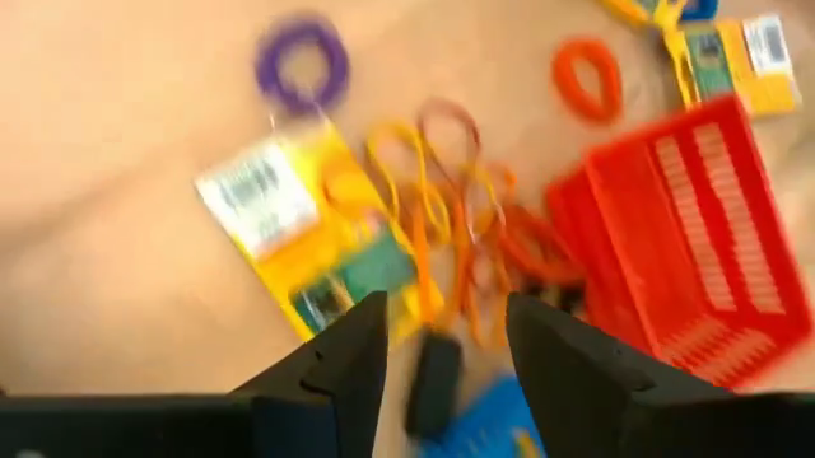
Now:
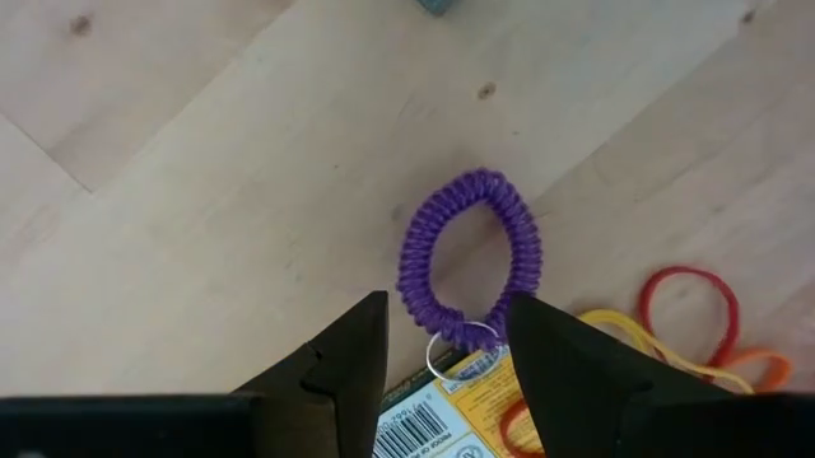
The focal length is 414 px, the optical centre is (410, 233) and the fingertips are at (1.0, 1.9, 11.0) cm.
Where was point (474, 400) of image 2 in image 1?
[302, 153]
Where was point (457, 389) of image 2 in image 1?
[290, 144]
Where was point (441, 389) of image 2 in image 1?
[278, 143]
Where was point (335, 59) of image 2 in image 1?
out of view
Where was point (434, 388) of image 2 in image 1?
[274, 143]
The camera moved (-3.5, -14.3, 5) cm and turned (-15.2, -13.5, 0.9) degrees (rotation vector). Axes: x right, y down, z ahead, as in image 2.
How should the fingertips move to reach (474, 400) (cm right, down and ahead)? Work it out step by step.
Same point in image 1: (302, 153)
Lens distortion: small
Corrected for the turn = (302, 153) rotated by (15.2, 13.5, -0.9) degrees = (395, 36)
Shift in y = 36 − 400 = -364 px
Pixels from centre = 36 − 233 = -197 px
Depth = (focal length × move down − pixels from centre × move ahead) ÷ shift = (414 × (-14.3) − (-197) × 5) ÷ (-364) = (-5920.2 − (-985)) ÷ (-364) = -4935.2 ÷ (-364) = 13.6 cm
Right of the camera = (x − centre x) × depth ÷ focal length = (474 − 410) × 13.6 ÷ 414 = 2.1 cm
Down from the camera = (y − centre y) × depth ÷ focal length = (400 − 233) × 13.6 ÷ 414 = 5.5 cm
Offset = (right, down, depth) − fingertips = (2.1, 5.5, 13.6) − (1.0, 1.9, 11.0) = (1.1, 3.6, 2.6) cm
If I closed now, would that point be between the fingertips? no
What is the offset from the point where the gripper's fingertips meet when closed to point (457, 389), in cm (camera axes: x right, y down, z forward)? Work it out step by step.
Same point in image 1: (290, 144)
Lens distortion: small
Corrected for the turn = (290, 144) rotated by (15.2, 13.5, -0.9) degrees = (382, 27)
Shift in y = 27 − 389 = -362 px
Pixels from centre = 27 − 233 = -206 px
Depth = (focal length × move down − pixels from centre × move ahead) ÷ shift = (414 × (-14.3) − (-206) × 5) ÷ (-362) = (-5920.2 − (-1030)) ÷ (-362) = -4890.2 ÷ (-362) = 13.5 cm
Right of the camera = (x − centre x) × depth ÷ focal length = (457 − 410) × 13.5 ÷ 414 = 1.5 cm
Down from the camera = (y − centre y) × depth ÷ focal length = (389 − 233) × 13.5 ÷ 414 = 5.1 cm
Offset = (right, down, depth) − fingertips = (1.5, 5.1, 13.5) − (1.0, 1.9, 11.0) = (0.5, 3.2, 2.5) cm
If I closed now, would that point be between the fingertips? no
